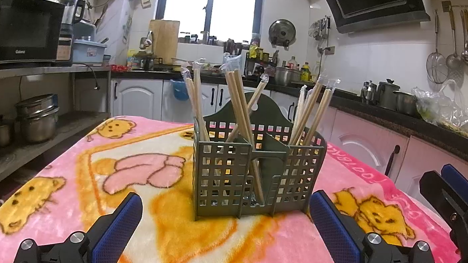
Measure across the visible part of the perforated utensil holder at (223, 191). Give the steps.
Real span ≈ 16.1 cm
Edge pixels: (257, 102), (261, 213)
Span in the image = √((261 − 257)² + (213 − 102)²) = 111 px
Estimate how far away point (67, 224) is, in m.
0.187
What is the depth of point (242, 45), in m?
1.954
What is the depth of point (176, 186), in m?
0.324
